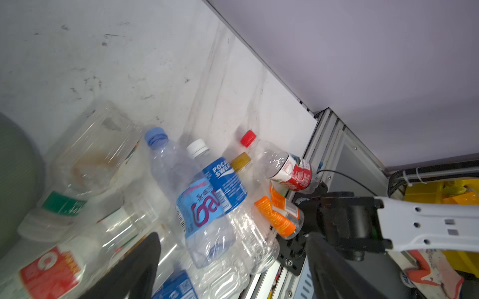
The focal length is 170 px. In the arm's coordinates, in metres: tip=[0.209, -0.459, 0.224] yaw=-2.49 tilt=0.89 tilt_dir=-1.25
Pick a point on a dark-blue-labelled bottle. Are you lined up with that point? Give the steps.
Dark-blue-labelled bottle: pixel (225, 178)
Spot straight below the gripper: (194, 228)
Offset right in the picture ≈ 0.044 m
Offset up in the picture ≈ 0.062 m
Picture right, in the arm's axes = (cos(yaw), sin(yaw)) = (cos(-2.49), sin(-2.49)) = (-0.795, -0.606)
Picture up, in the arm's axes = (-sin(yaw), cos(yaw)) = (0.606, -0.795)
Move = offset right · picture right + offset up · picture up = 0.044 · (-0.795, -0.606) + 0.062 · (0.606, -0.795) = (0.003, -0.076) m
Target = tip + move = (0.209, -0.459) + (0.003, -0.076) = (0.212, -0.535) m
Distance to move = √(0.003² + (-0.076)²) = 0.076 m
Lined up (within 0.02 m)? 0.076 ≥ 0.02, so no
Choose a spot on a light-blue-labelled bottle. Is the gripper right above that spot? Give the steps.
Light-blue-labelled bottle: pixel (204, 215)
Spot straight below the gripper: (194, 228)
Offset right in the picture ≈ 0.009 m
Offset up in the picture ≈ 0.015 m
Picture right, in the arm's axes = (cos(yaw), sin(yaw)) = (cos(-2.49), sin(-2.49)) = (-0.795, -0.606)
Picture up, in the arm's axes = (-sin(yaw), cos(yaw)) = (0.606, -0.795)
Move = offset right · picture right + offset up · picture up = 0.009 · (-0.795, -0.606) + 0.015 · (0.606, -0.795) = (0.002, -0.017) m
Target = tip + move = (0.209, -0.459) + (0.002, -0.017) = (0.211, -0.476) m
Distance to move = √(0.002² + (-0.017)²) = 0.017 m
Lined up (within 0.02 m)? 0.017 < 0.02, so yes
